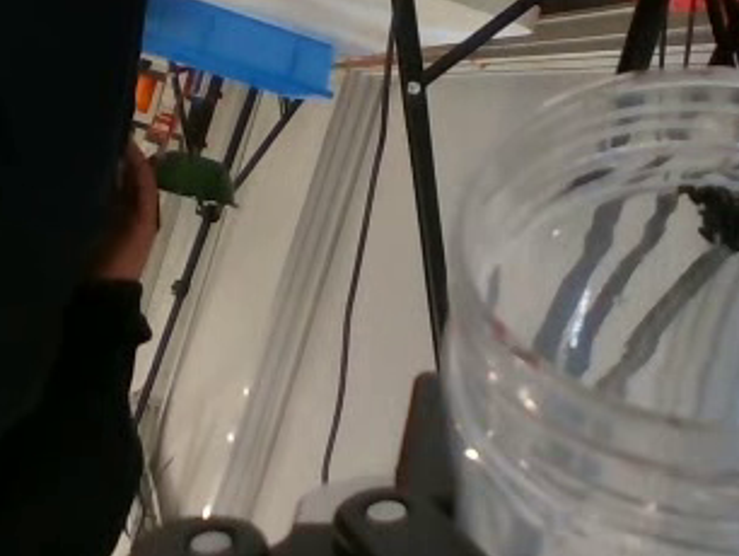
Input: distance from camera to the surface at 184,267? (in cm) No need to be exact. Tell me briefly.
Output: The camera sees the surface at 184,267 at a depth of 359 cm.
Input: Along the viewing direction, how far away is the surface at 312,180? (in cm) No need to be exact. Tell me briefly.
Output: In this image, the depth of the surface at 312,180 is roughly 296 cm.
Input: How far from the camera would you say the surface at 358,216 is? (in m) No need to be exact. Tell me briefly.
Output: From where the picture was taken, the surface at 358,216 is about 2.70 m away.
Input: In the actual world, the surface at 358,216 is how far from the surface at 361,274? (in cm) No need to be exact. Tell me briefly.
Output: The distance of the surface at 358,216 from the surface at 361,274 is about 18 cm.
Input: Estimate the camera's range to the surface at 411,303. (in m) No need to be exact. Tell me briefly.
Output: From the lens, the surface at 411,303 is about 2.23 m away.
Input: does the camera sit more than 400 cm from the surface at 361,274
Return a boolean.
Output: False
